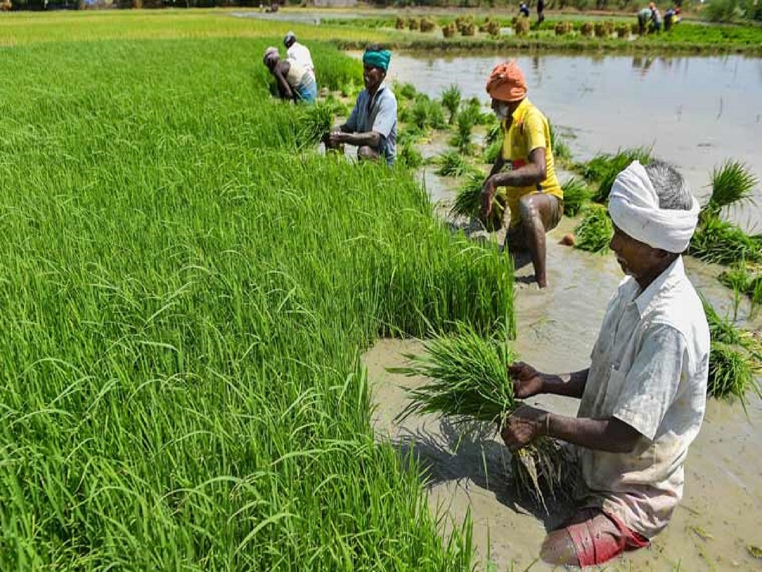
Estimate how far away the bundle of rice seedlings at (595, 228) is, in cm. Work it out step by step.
Edge pixels: (593, 203), (593, 252)
Physical size ≈ 36.4 cm
Size in pixels = 252 - 203 = 49 px
Focal length ≈ 600 px
Distance = focal length × physical size / size in pixels = 600 × 36.4 / 49 = 445.7 cm
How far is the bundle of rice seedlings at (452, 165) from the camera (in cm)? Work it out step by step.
Edge pixels: (438, 164), (468, 164)
Physical size ≈ 30.4 cm
Size in pixels = 468 - 438 = 30 px
Distance = focal length × physical size / size in pixels = 600 × 30.4 / 30 = 608.0 cm
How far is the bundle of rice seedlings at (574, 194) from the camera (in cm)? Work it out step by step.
Edge pixels: (576, 176), (576, 215)
Physical size ≈ 33.2 cm
Size in pixels = 215 - 176 = 39 px
Distance = focal length × physical size / size in pixels = 600 × 33.2 / 39 = 510.8 cm
